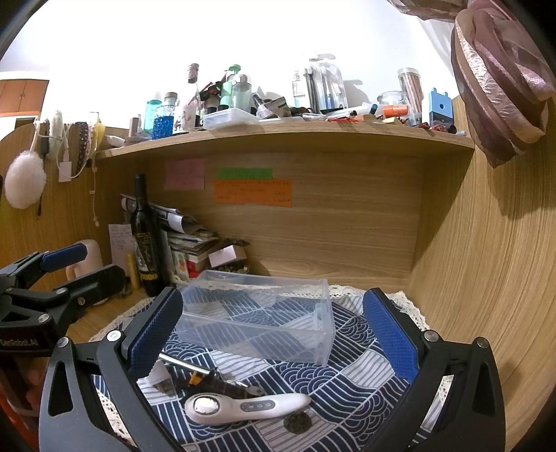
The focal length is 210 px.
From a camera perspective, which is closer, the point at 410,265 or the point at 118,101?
the point at 410,265

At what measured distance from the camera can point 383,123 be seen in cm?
22.5

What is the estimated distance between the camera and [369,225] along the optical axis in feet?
1.52

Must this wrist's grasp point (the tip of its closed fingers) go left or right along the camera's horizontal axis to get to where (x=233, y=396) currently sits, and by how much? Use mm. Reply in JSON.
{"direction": "left", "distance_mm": 49}

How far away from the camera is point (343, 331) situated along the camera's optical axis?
1.148 feet

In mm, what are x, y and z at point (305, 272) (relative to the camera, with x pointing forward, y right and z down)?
(531, 83, 106)

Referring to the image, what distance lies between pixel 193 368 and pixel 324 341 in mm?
192

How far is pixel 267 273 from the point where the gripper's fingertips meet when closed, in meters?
0.44

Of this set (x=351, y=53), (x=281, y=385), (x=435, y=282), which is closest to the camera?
(x=281, y=385)

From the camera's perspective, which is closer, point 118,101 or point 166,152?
point 166,152

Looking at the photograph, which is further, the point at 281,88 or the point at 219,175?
the point at 219,175

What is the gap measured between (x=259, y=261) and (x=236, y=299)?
131 mm

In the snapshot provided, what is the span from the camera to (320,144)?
1.158 ft

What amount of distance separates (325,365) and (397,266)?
1.044ft

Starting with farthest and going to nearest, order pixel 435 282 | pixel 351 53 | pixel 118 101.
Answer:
1. pixel 118 101
2. pixel 351 53
3. pixel 435 282

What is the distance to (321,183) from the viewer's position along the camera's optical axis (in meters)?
0.47

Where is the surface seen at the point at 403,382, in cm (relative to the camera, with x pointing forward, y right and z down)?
(20.9, 19.0, 22.1)

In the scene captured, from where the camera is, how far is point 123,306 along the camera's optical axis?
39.0cm

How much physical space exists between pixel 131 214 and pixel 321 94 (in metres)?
0.56

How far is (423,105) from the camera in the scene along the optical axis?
0.26 m

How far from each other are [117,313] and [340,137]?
0.55 m

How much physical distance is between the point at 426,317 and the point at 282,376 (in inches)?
11.78

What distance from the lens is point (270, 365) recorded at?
0.28 meters

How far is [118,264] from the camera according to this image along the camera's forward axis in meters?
0.47

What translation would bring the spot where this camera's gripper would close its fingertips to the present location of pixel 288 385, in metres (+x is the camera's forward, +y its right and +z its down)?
(0.110, 0.021, 0.178)

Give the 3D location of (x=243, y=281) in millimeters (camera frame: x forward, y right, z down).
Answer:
(452, -64, 111)

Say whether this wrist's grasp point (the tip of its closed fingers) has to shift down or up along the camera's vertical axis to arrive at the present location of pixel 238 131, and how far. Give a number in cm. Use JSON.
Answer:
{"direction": "up", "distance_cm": 17.5}
